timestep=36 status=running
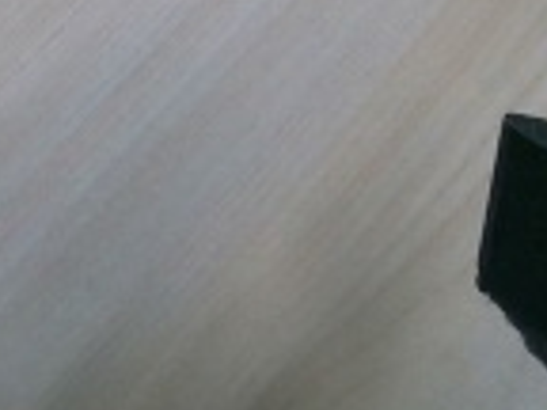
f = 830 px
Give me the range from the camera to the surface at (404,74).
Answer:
Approximately 0.164 metres.
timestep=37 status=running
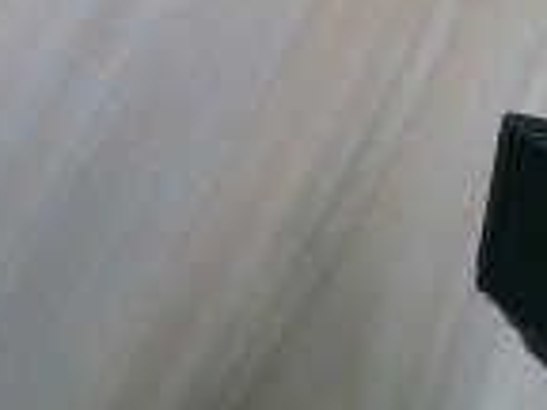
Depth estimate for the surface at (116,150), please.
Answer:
Around 0.166 metres.
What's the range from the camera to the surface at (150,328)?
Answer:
Approximately 0.157 metres.
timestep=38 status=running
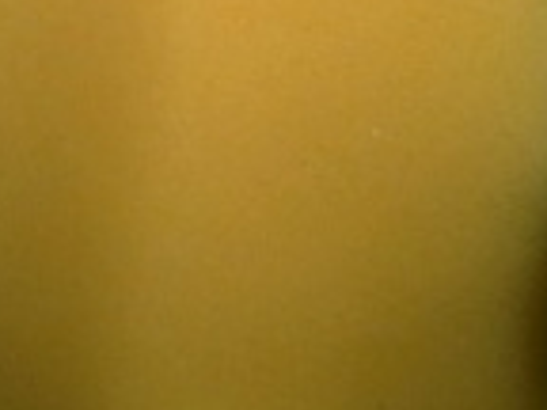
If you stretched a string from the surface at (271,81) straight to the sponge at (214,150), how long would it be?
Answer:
approx 0.008 metres
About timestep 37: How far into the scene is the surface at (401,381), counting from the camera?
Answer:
About 0.157 metres.
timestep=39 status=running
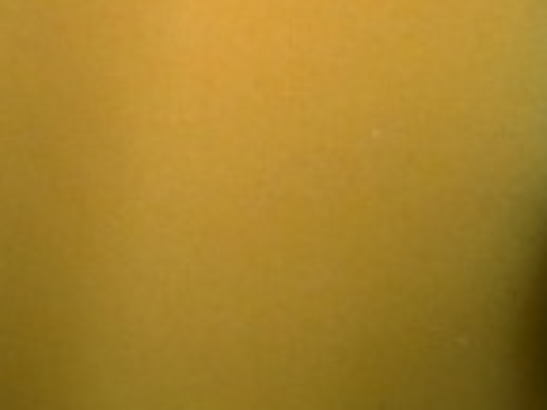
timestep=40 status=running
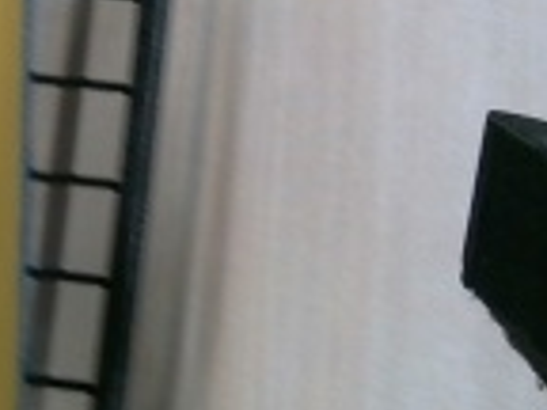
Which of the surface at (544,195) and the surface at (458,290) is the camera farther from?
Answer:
The surface at (458,290).
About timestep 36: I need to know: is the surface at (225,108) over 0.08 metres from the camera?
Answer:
Yes
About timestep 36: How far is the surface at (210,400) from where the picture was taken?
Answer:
That's 0.141 metres.
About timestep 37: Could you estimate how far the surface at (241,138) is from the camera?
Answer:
I'd estimate 0.168 metres.
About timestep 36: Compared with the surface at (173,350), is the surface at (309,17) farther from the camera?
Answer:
Yes
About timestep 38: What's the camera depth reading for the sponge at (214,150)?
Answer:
The depth is 0.074 metres.
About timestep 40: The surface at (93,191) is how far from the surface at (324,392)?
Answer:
That's roughly 0.064 metres.
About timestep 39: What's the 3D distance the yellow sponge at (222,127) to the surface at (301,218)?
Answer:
About 0.011 metres, straight-line.
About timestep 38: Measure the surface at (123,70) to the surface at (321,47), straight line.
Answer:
0.018 metres or so.
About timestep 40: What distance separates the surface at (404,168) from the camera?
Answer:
Looks like 0.188 metres.
